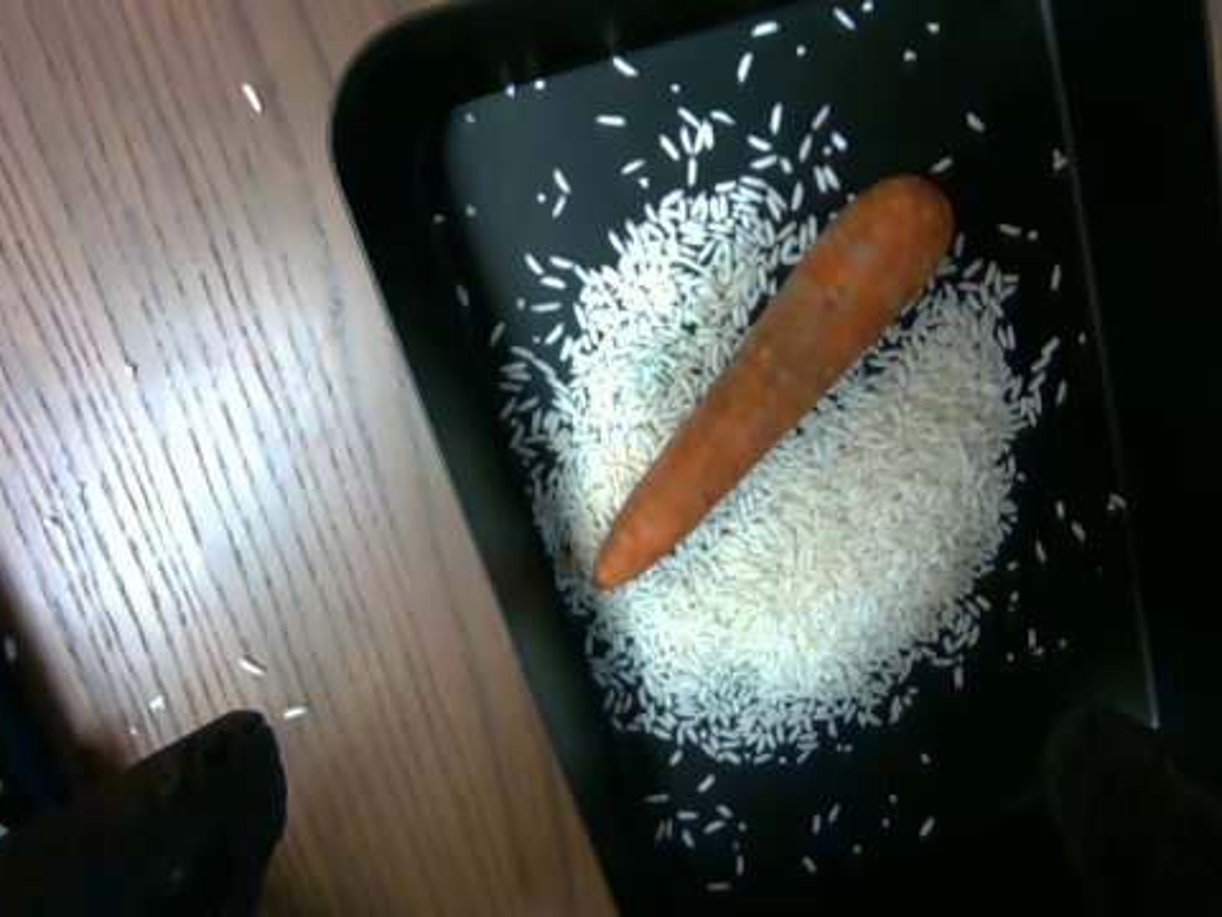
the carrot @ (861,276) width across (m): 0.022
the black tray @ (1080,75) distance from lens (m): 0.210
the carrot @ (861,276) longest dimension (m): 0.128
